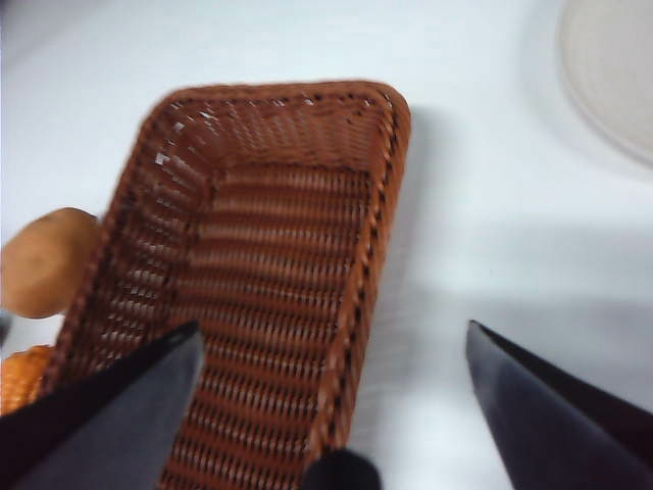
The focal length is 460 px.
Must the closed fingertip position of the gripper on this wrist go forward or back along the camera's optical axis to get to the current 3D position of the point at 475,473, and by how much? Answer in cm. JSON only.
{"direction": "back", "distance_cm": 3.6}

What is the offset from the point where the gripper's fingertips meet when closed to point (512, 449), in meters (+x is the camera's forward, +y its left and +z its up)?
(-0.050, -0.027, -0.003)

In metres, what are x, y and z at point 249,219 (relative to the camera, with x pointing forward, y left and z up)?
(0.344, 0.064, 0.018)

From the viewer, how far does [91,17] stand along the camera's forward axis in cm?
53.0

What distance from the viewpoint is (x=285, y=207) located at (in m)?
0.339

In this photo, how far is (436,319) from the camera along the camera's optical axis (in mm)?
279

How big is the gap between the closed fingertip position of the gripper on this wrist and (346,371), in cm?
11.3

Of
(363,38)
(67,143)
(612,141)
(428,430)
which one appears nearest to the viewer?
(428,430)

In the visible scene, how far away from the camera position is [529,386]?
0.079 m

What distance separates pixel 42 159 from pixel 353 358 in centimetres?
40.5

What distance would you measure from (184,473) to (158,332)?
0.879 ft

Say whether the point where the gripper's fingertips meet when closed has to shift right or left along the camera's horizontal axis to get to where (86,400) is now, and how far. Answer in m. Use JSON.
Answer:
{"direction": "left", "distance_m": 0.036}

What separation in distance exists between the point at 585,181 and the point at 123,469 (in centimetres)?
28.7

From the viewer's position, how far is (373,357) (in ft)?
0.938

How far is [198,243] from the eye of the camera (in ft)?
1.138

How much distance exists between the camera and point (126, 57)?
478 millimetres

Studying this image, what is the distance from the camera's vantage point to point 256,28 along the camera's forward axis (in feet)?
1.398

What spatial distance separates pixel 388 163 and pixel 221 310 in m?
0.156

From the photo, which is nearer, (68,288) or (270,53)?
(68,288)

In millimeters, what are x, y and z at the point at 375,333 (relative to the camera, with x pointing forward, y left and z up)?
(290, -26, -57)

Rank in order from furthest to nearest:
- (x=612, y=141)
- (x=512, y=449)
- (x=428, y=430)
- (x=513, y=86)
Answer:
1. (x=513, y=86)
2. (x=612, y=141)
3. (x=428, y=430)
4. (x=512, y=449)

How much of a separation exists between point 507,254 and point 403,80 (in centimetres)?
15.8

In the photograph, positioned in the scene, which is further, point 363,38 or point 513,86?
point 363,38

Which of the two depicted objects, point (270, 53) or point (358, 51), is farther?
point (270, 53)

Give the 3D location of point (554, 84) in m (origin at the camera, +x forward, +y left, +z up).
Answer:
(0.305, -0.145, 0.105)

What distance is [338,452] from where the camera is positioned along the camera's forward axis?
0.616 ft

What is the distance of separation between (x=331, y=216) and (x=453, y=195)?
84 mm
